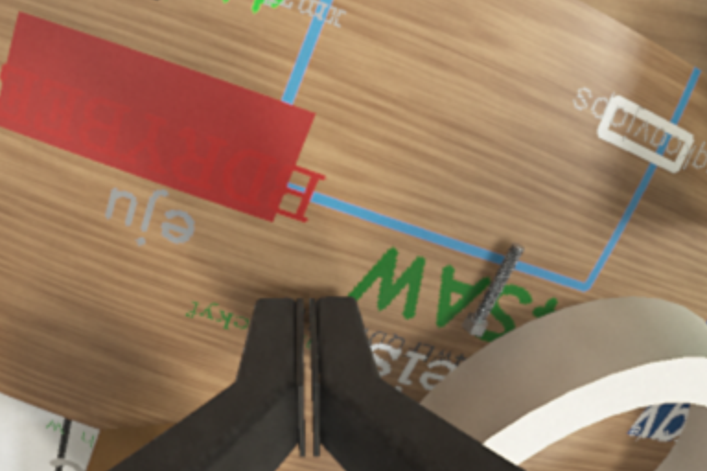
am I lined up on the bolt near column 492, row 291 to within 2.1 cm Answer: no
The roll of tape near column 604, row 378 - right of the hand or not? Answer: yes
